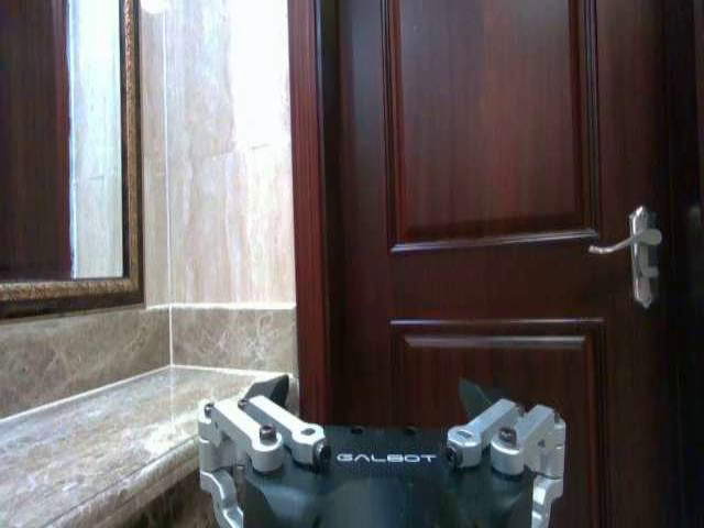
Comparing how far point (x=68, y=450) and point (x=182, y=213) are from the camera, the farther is point (x=182, y=213).
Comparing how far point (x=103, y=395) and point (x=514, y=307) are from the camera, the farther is point (x=514, y=307).
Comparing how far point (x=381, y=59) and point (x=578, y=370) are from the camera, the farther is point (x=381, y=59).
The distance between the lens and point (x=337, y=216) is 91.3cm.
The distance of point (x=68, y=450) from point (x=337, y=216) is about 61.7cm.
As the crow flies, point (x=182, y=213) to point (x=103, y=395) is 41.4cm.
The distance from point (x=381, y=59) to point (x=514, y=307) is 55.7cm.
